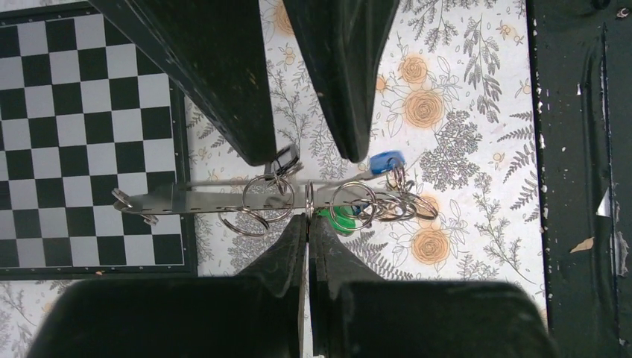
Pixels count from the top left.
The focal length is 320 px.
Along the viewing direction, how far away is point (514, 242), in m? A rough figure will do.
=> 0.33 m.
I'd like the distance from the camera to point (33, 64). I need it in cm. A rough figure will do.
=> 37 cm.
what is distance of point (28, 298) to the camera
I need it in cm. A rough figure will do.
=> 41 cm.
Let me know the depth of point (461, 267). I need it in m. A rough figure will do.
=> 0.34 m.
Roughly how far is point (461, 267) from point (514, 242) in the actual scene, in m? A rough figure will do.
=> 0.06 m.
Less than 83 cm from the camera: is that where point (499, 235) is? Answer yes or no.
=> Yes.
